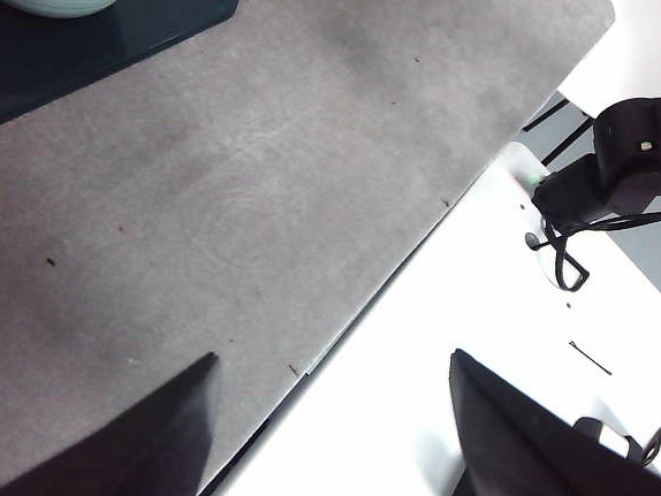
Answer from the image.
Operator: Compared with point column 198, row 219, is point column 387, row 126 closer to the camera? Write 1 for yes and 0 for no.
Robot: 0
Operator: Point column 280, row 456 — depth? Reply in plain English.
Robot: The distance from the camera to point column 280, row 456 comes out to 321 mm.
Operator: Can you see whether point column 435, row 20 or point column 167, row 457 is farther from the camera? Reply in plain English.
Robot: Seen from the camera, of point column 435, row 20 and point column 167, row 457 the further one is point column 435, row 20.
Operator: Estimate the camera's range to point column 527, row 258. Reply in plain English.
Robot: In camera coordinates, point column 527, row 258 has a depth of 501 mm.
